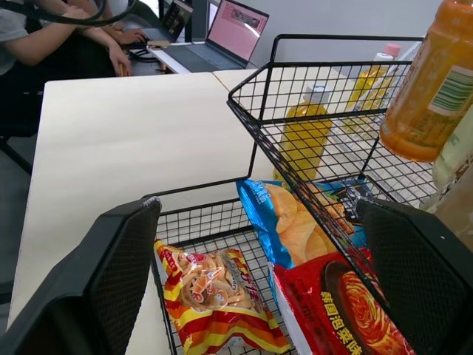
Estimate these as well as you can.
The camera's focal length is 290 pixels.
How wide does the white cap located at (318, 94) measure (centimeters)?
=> I'd say 3.1 centimeters.
